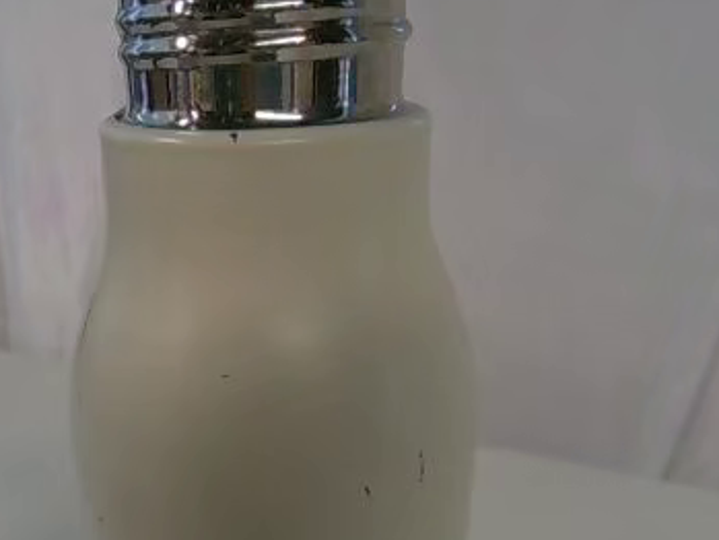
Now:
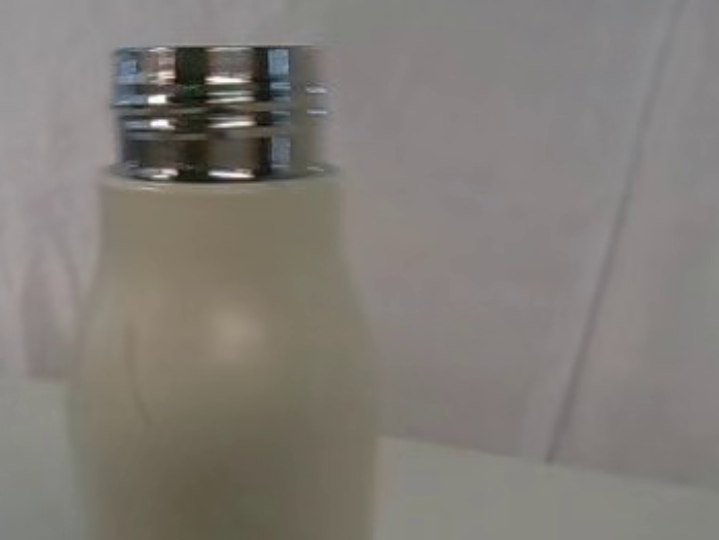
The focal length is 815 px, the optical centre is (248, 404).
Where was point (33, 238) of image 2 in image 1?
[96, 217]
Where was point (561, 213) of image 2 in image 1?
[698, 196]
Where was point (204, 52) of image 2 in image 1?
moved
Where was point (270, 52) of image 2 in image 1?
moved
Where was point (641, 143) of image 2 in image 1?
out of view
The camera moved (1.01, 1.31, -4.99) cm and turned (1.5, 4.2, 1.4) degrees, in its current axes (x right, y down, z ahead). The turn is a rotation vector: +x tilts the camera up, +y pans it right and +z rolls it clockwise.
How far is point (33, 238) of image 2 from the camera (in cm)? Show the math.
Same point in image 1: (96, 217)
Lens distortion: small
Without the rotation = (96, 217) rotated by (-1.5, -4.2, -1.4) degrees = (30, 241)
Shift in x = 30 - 33 = -3 px, too small to triangulate
Depth ≈ 65.3 cm
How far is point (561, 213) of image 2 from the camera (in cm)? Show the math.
Same point in image 1: (698, 196)
Lens distortion: small
Without the rotation = (698, 196) rotated by (-1.5, -4.2, -1.4) degrees = (616, 216)
Shift in x = 616 - 561 = 55 px
Pixels from centre = 616 - 248 = 368 px
Depth = (focal length * move right - pixels from centre * move ahead) / shift = (815 * 1.01 - 368 * (-4.99)) / 55 = (823.15 - (-1836.32)) / 55 = 2659.47 / 55 = 48.4 cm
